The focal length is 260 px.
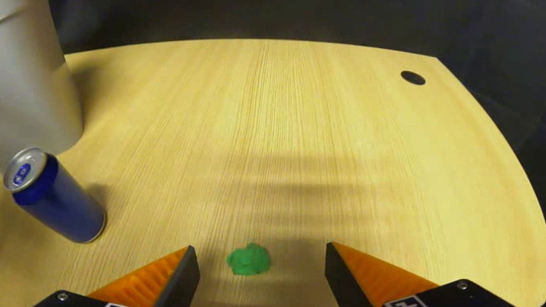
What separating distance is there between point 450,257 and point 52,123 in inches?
20.13

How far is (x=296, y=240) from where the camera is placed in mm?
227

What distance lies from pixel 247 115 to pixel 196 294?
0.257 metres

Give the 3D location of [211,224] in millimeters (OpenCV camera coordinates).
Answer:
(-57, 77, 233)

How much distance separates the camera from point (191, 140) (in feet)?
1.013

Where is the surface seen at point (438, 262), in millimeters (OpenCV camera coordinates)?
(172, 129, 205)

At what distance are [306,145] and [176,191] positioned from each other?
0.162m

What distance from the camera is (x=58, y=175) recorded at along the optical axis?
161mm

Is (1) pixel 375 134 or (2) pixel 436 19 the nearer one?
(1) pixel 375 134

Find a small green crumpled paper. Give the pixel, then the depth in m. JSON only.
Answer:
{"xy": [248, 258], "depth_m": 0.204}

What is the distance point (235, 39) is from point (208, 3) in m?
0.116

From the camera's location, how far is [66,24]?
0.377 meters

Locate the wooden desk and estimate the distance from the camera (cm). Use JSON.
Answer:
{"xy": [299, 147], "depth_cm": 30.9}

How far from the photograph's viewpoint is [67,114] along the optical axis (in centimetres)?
27.2

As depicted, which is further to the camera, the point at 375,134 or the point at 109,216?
the point at 375,134

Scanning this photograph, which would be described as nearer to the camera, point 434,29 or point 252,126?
point 252,126

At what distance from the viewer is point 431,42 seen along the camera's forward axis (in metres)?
0.521

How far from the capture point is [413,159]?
0.303 metres

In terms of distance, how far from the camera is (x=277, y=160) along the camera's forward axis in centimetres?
29.3

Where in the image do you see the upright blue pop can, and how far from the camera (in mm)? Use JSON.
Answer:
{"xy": [54, 195], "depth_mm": 153}

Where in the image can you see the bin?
(2, 75)
